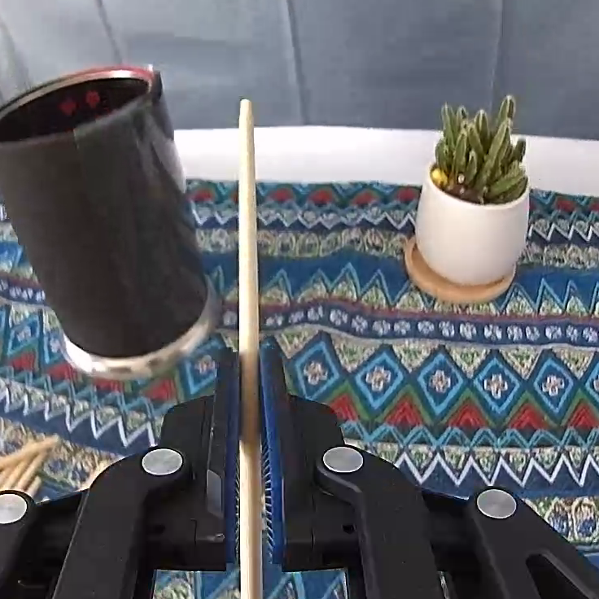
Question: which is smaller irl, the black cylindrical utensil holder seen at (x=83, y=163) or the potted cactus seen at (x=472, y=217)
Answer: the potted cactus

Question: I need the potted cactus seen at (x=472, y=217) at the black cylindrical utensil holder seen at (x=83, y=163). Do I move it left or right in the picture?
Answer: left

